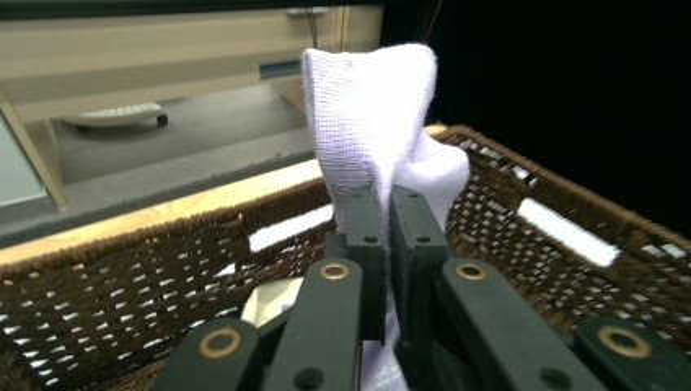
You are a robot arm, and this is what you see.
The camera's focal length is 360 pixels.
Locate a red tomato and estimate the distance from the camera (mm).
I don't see the red tomato anywhere in the frame.

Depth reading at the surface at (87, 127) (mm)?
It's roughly 1741 millimetres from the lens.

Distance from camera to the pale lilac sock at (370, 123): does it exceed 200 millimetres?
No.

